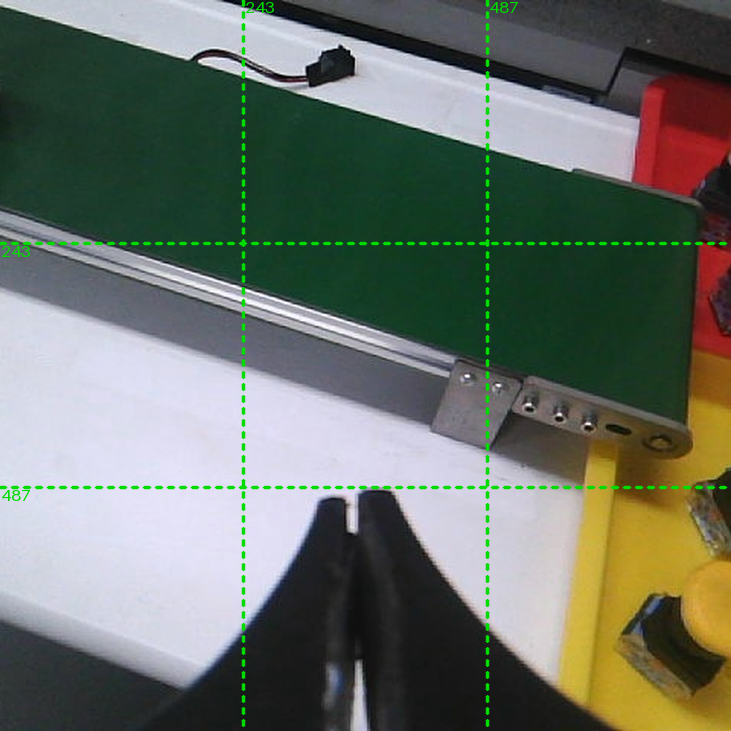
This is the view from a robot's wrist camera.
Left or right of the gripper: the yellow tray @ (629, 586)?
Right for the yellow tray @ (629, 586).
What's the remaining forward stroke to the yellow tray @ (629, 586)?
About 206 mm, forward only.
